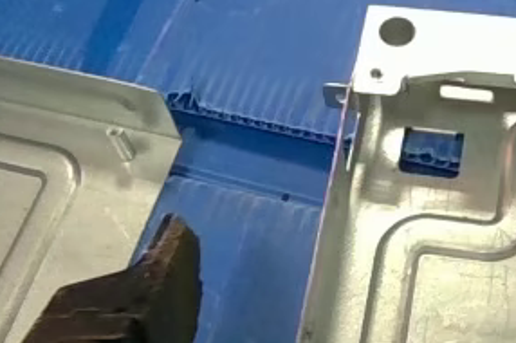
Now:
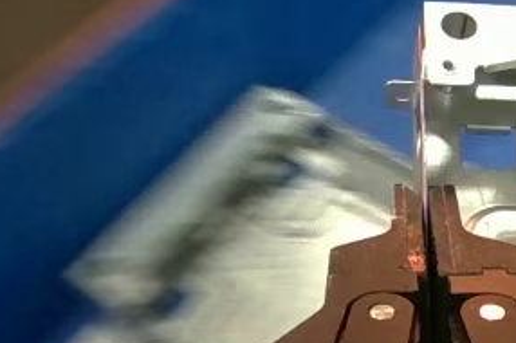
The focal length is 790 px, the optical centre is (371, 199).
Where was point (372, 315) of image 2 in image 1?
on the gripper
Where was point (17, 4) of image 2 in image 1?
out of view
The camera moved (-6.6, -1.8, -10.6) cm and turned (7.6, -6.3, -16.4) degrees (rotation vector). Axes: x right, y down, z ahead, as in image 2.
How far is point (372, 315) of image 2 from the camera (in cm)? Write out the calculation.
In image 1: it moves with the camera, so can't triangulate
Estimated depth ≈ 11.4 cm
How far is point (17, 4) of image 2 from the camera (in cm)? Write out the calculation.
In image 1: out of view, so can't triangulate
Estimated depth ≈ 40.4 cm
